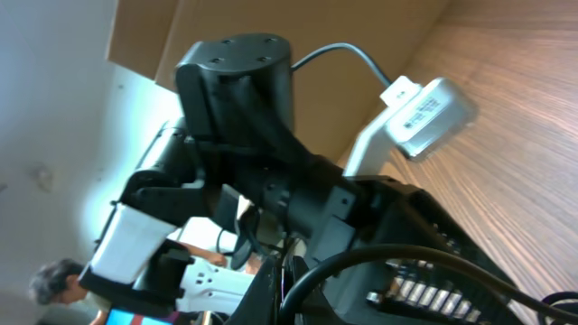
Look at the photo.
* **camera distance pixel (386, 283) minus pixel (309, 307):** 8 cm.
* **camera distance pixel (27, 253) minus pixel (135, 125):** 66 cm.
* **camera distance pixel (233, 264) minus pixel (45, 102):** 50 cm.
